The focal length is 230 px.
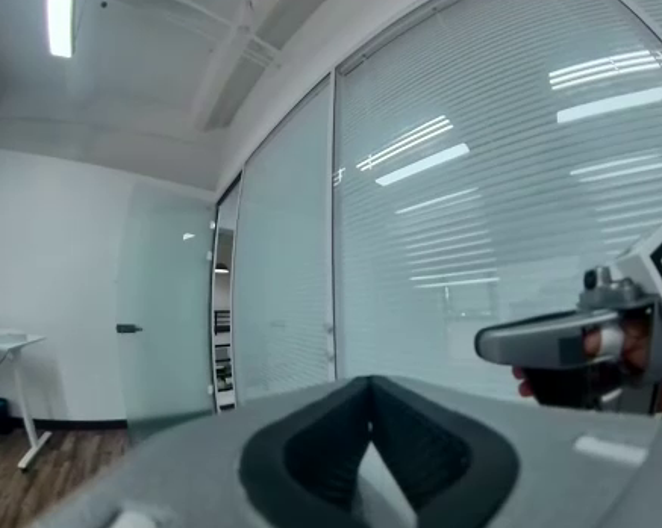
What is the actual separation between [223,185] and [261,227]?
1.325m

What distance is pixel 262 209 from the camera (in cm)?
136.1

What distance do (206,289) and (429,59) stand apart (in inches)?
101.52

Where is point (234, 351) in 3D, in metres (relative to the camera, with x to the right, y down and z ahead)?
(-0.693, 0.615, 1.529)

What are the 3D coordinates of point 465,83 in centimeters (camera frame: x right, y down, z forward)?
(37.7, -53.3, 49.5)

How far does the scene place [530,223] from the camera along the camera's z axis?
1.243 feet

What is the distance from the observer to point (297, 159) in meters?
1.113

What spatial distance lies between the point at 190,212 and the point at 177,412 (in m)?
2.046

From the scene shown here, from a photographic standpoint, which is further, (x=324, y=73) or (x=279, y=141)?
(x=279, y=141)

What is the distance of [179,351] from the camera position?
2.018 meters

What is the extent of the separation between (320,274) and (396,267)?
32.3cm

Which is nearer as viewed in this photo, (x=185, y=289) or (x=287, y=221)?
(x=287, y=221)

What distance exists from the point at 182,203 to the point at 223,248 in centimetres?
69.9

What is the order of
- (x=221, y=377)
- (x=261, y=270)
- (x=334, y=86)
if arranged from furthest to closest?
(x=221, y=377)
(x=261, y=270)
(x=334, y=86)

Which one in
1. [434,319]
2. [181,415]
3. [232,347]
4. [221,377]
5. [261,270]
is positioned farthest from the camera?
[221,377]

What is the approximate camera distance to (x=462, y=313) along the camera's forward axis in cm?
47.9

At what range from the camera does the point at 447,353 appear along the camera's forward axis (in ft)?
1.620

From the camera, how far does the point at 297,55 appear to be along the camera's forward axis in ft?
4.461

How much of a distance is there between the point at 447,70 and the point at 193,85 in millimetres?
2794

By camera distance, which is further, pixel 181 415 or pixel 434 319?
pixel 181 415

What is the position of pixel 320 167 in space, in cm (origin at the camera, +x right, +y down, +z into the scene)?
(-5.1, -41.5, 94.3)

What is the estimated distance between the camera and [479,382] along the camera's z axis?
42.5 centimetres

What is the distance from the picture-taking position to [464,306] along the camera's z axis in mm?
478
